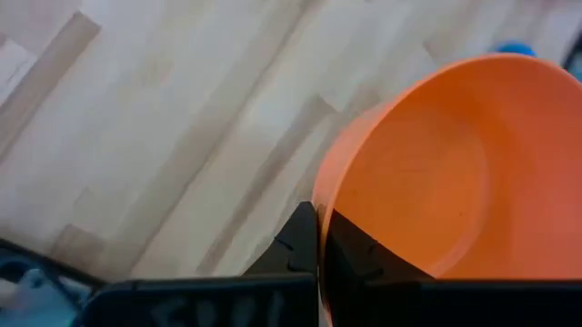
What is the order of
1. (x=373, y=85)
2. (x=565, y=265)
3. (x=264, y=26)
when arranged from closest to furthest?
(x=565, y=265), (x=264, y=26), (x=373, y=85)

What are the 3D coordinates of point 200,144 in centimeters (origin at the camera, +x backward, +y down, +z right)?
(-30.2, -2.2, -9.5)

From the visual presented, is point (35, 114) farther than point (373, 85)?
No

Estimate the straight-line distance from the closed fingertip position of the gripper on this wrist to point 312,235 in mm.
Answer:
31

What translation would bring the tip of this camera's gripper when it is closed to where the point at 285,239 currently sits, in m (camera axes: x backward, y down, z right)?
(0.033, 0.000, -0.012)

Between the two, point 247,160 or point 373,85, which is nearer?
point 247,160

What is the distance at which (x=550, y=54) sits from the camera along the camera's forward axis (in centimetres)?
45.8

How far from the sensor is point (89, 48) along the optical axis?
0.26m

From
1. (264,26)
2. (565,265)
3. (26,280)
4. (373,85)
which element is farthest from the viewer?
(373,85)

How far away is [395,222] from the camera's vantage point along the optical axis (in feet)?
0.47

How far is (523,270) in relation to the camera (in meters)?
0.13

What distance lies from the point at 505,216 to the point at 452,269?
0.119ft

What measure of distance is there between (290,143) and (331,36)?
131 mm

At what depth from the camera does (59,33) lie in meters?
0.26

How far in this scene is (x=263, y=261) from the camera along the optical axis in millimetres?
65

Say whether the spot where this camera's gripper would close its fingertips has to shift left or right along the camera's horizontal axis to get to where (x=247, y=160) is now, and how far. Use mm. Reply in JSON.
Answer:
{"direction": "left", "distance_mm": 59}

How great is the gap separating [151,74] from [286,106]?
13.9 centimetres

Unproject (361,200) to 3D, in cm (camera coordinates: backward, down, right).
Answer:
(-13.3, 1.5, 3.1)

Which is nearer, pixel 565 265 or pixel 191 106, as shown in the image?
pixel 565 265

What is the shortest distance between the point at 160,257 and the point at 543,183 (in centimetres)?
31.2

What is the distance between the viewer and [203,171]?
0.30m

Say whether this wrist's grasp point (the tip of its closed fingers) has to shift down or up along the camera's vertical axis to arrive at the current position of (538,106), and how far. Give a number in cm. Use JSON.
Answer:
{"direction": "up", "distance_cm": 4.3}

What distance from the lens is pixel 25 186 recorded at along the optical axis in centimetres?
25.8

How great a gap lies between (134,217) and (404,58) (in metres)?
0.36

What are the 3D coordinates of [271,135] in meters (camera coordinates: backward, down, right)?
(-0.325, -0.033, -0.024)

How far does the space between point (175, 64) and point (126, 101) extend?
0.192 ft

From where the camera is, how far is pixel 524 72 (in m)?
0.11
